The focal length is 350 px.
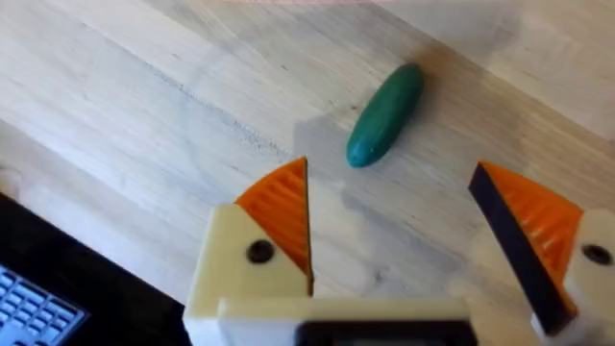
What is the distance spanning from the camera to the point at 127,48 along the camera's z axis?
1.091 ft

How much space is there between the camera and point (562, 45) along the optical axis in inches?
10.21

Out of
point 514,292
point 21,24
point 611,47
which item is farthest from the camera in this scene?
point 21,24

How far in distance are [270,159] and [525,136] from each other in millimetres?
210

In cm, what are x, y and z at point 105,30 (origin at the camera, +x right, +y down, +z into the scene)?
(-19.0, -14.0, 33.4)

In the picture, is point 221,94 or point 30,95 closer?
point 221,94

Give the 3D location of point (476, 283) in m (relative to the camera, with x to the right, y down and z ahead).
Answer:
(0.148, 0.092, 0.303)

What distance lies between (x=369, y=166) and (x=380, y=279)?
0.343ft

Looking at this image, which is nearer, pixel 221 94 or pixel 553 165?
pixel 553 165

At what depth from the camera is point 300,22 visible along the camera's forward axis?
29.7 centimetres

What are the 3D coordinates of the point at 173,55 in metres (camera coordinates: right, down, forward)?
(-0.122, -0.112, 0.324)

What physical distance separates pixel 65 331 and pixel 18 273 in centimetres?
8.9

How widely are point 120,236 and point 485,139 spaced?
1.197 ft

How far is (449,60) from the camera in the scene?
277mm

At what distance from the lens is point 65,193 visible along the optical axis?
0.376 m

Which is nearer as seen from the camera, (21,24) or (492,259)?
(492,259)

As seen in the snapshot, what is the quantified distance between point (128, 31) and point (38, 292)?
330 mm

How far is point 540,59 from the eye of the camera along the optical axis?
0.264 meters

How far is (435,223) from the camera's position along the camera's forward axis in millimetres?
300

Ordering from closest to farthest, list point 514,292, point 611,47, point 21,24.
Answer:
point 611,47, point 514,292, point 21,24

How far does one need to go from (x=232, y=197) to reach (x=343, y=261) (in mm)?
122

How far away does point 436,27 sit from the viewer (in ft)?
0.902

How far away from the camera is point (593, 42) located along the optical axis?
255 millimetres
